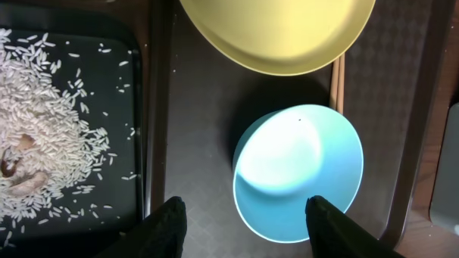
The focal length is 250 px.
Q1. which direction should the robot hand go, and how much, to face the black tray at (51, 239) straight on
A1. 15.5 cm left, then 9.9 cm down

Q2. What's the spacing between the jaw tips and the light blue bowl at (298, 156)?
A2. 16.5 cm

Q3. What advance is still needed to bring the fingertips level with the black tray at (51, 239)?
A3. 6.3 cm

